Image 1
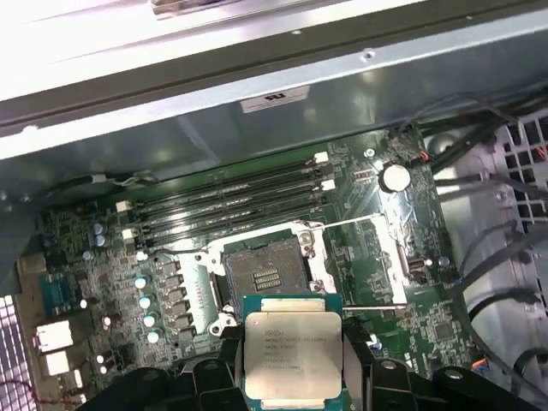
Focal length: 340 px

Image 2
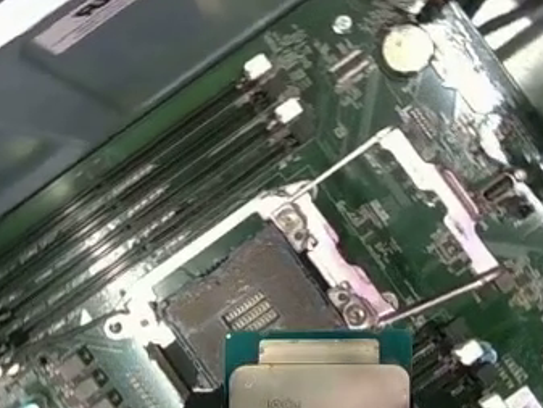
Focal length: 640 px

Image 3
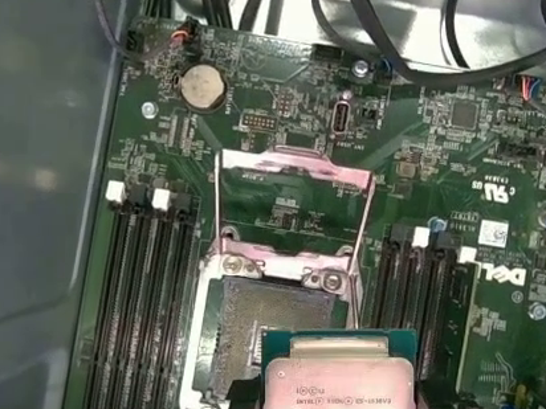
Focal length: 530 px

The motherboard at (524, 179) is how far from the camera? 24.0 centimeters
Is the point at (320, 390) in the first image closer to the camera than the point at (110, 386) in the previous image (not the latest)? yes
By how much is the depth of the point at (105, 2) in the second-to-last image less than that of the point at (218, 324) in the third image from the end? 10.9 centimeters
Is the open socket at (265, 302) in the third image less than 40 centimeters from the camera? yes
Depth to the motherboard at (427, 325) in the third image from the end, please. 25.9 centimeters
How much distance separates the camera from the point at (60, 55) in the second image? 15.9 centimeters
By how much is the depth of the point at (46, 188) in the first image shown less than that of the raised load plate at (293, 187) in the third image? 4.6 centimeters
